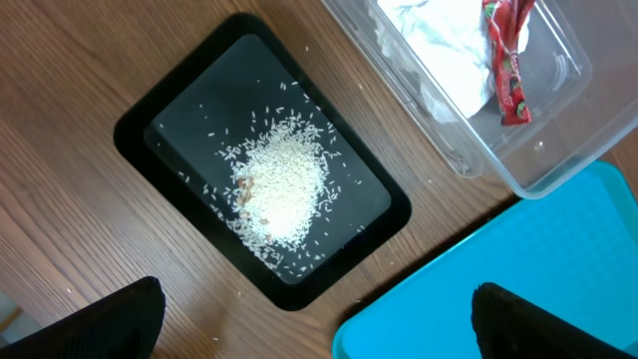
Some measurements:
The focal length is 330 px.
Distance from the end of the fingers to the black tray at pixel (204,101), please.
About 303mm.
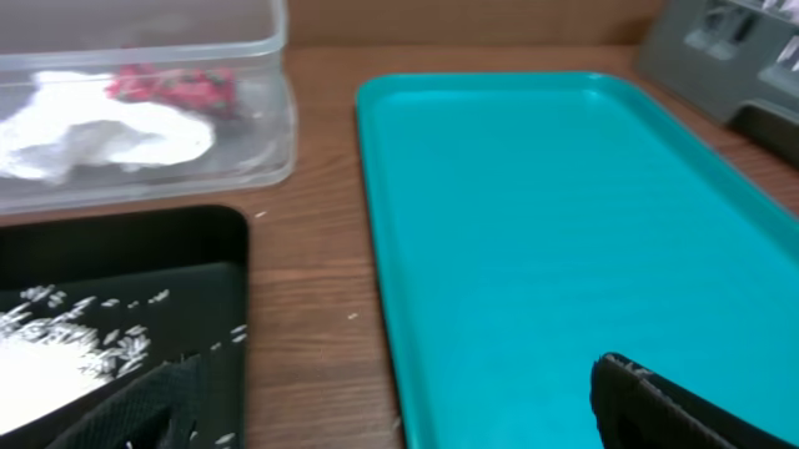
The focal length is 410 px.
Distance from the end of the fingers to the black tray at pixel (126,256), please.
About 217mm.
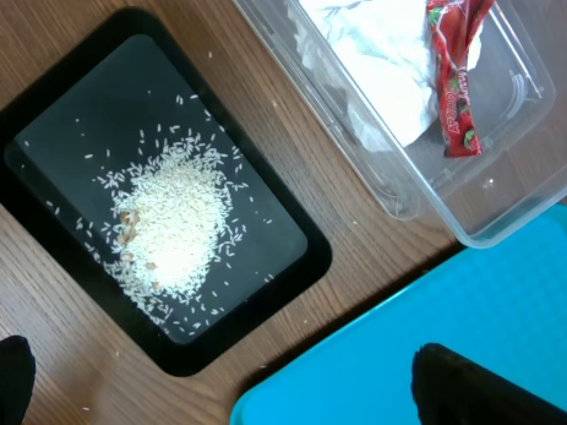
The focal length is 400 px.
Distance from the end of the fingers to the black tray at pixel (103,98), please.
About 301mm.
